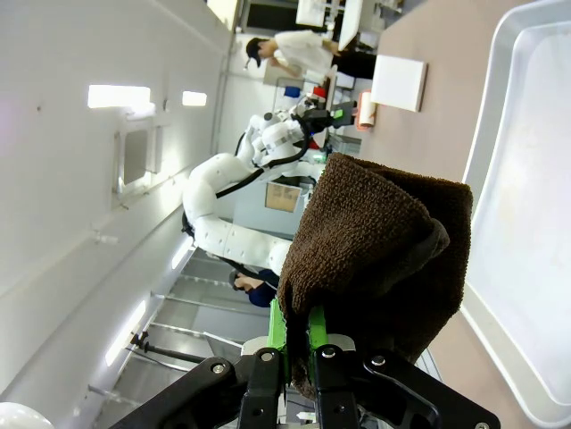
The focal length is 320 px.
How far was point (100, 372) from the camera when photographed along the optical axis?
2.532m

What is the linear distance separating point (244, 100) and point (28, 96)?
4.241 meters

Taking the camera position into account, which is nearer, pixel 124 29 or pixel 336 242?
pixel 336 242

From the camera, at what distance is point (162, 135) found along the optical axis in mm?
3416

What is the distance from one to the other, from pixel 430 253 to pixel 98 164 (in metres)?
2.756

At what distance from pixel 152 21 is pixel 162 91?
82.7 centimetres

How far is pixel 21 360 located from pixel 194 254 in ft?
12.599

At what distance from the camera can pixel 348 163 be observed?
0.113 metres

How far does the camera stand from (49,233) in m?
1.809

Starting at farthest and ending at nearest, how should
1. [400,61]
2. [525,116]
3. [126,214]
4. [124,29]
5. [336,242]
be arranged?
[126,214], [124,29], [400,61], [525,116], [336,242]

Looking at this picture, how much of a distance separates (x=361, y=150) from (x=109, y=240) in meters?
2.262

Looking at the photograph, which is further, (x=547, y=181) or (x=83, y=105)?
(x=83, y=105)

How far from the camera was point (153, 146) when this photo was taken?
324.7 centimetres

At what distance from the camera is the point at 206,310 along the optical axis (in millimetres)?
4116

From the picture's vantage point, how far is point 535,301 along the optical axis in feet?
0.780

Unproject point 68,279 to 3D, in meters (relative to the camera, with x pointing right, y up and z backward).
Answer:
(-1.616, -0.440, -2.017)

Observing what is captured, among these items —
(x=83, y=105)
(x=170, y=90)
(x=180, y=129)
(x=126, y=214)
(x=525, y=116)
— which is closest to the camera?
(x=525, y=116)

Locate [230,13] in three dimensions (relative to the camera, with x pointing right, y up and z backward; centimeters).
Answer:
(-91.3, 341.5, -460.7)

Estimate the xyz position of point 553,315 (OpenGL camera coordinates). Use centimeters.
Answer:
(23.8, -8.5, -20.8)

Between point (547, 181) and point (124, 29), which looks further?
point (124, 29)

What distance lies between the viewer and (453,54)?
45.8 cm

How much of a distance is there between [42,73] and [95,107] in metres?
0.685

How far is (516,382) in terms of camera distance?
0.210 metres
